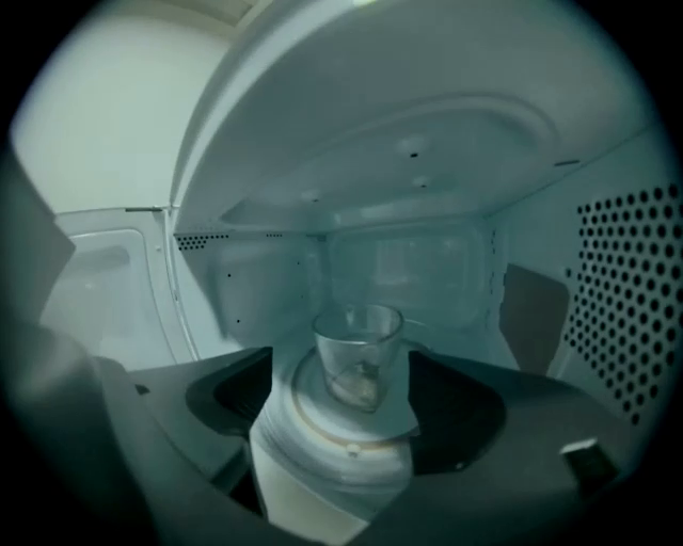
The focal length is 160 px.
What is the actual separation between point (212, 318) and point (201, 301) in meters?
0.026

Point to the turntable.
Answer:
(319, 433)

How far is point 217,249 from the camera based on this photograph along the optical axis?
163mm

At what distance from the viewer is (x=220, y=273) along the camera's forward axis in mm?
167

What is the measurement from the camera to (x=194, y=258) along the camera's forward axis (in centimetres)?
13.6

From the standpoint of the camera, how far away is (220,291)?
0.167 metres

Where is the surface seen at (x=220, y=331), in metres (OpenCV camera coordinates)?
(-0.150, 0.072, 0.165)

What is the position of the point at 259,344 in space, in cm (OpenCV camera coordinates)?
(-12.4, 10.9, 21.6)

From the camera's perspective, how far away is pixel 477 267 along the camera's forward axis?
0.698 ft

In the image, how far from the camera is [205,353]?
14.5cm

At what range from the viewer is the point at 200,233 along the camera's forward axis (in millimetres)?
141

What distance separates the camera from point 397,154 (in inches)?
3.68
